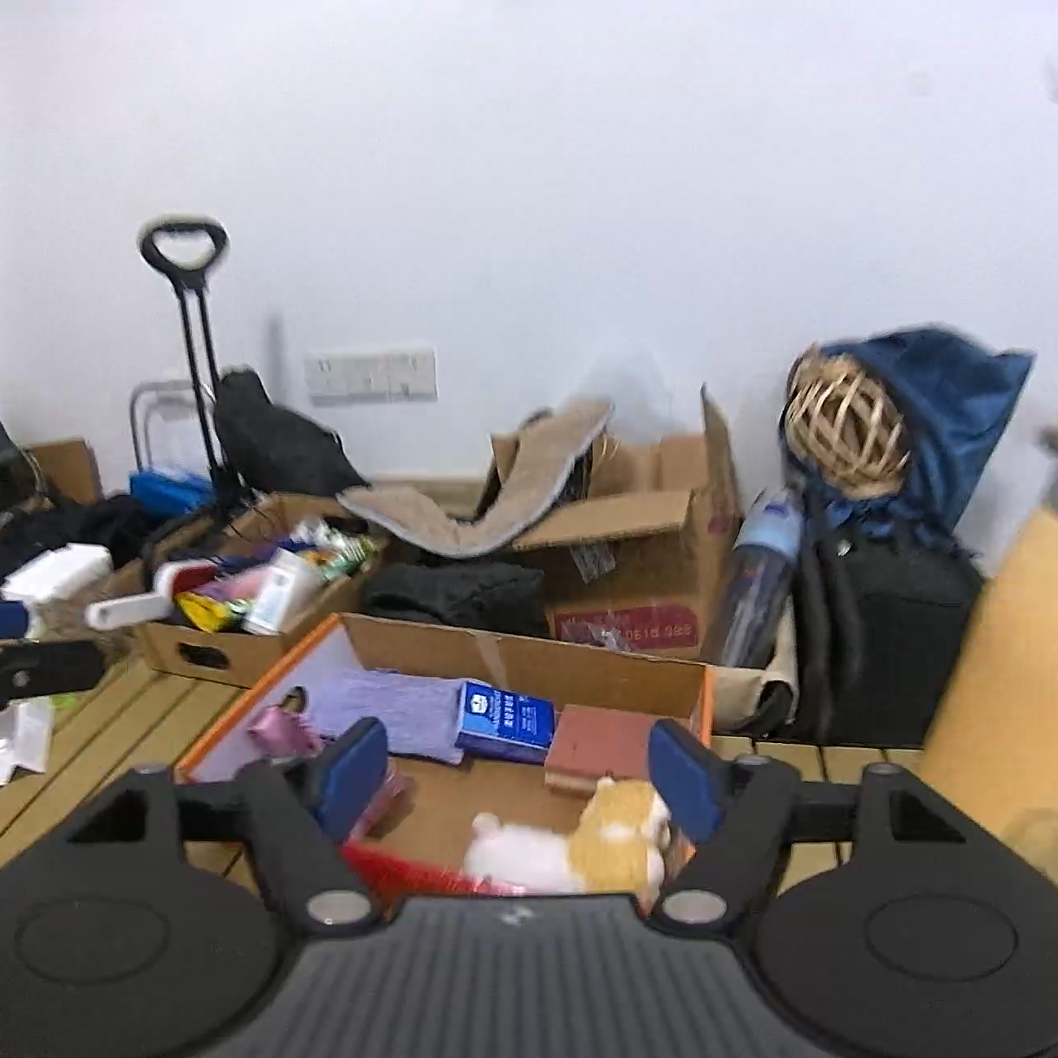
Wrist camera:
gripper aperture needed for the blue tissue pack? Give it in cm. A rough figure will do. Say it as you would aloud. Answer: seven centimetres
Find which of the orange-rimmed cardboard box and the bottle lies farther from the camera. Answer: the bottle
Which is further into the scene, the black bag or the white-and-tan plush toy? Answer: the black bag
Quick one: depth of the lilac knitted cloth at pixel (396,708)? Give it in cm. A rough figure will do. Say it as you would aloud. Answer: forty-six centimetres
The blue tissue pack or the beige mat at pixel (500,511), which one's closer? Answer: the blue tissue pack
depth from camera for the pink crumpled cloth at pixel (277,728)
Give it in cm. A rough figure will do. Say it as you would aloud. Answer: thirty-nine centimetres
